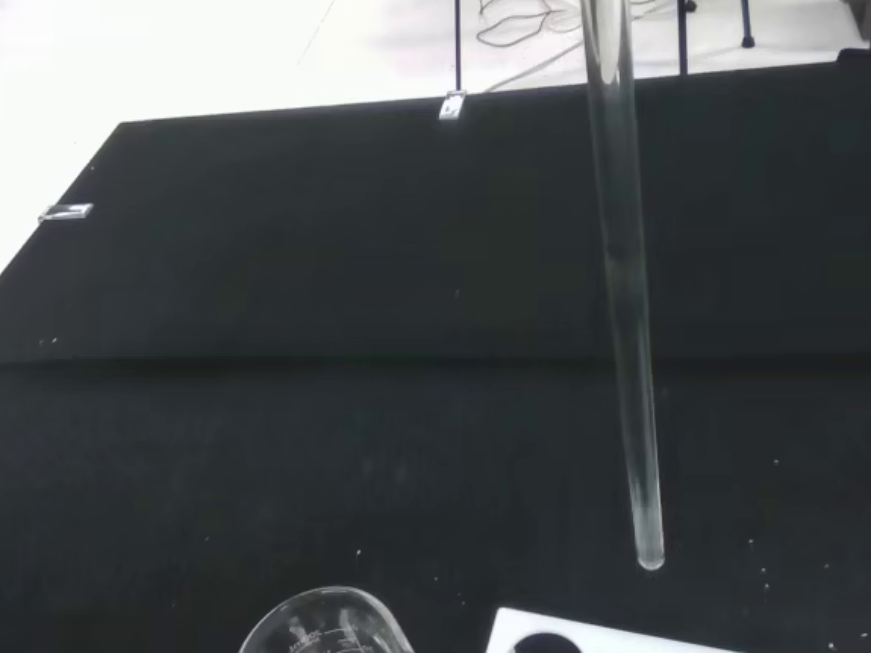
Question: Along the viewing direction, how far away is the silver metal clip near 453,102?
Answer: 84.3 cm

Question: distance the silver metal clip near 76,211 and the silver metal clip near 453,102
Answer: 34.7 cm

